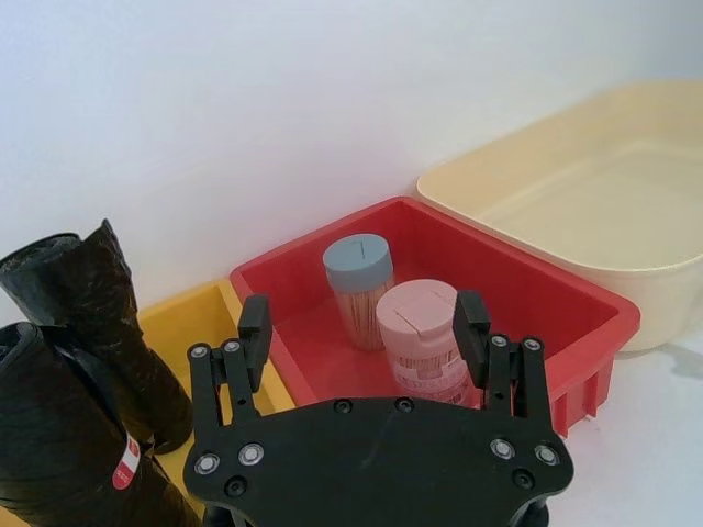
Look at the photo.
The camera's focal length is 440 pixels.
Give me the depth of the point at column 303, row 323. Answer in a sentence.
The range from the camera to the point at column 303, row 323 is 15.8 inches.

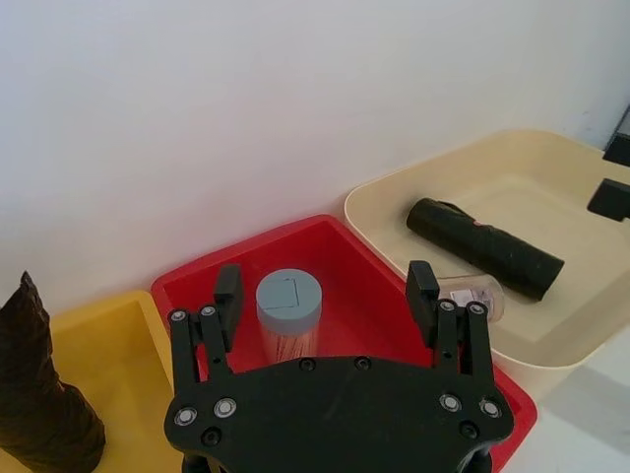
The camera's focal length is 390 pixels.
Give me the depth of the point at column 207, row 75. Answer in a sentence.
The range from the camera to the point at column 207, row 75 is 10.5 inches.

